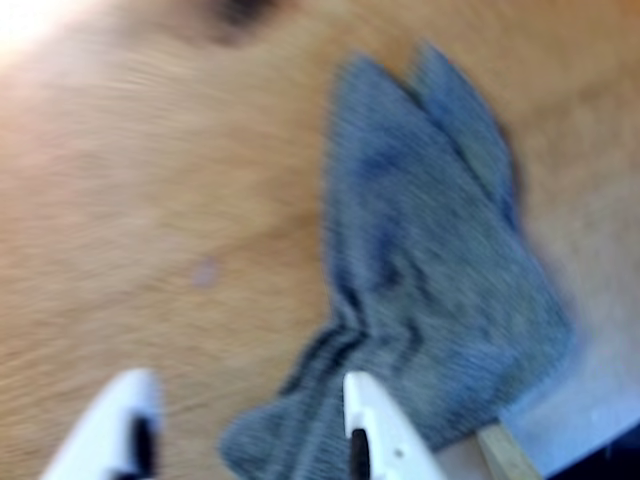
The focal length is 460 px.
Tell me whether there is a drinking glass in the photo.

No, there is no drinking glass in view.

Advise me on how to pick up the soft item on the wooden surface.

Pinch a raised fold of the fabric between the gripper fingers and lift it gently.

Camera-to-point 197,45 range (millimetres)?

189 mm.

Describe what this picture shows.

A blurry view from above shows a crumpled grey-blue cloth lying on a wooden surface, with two white gripper fingers at the bottom edge.

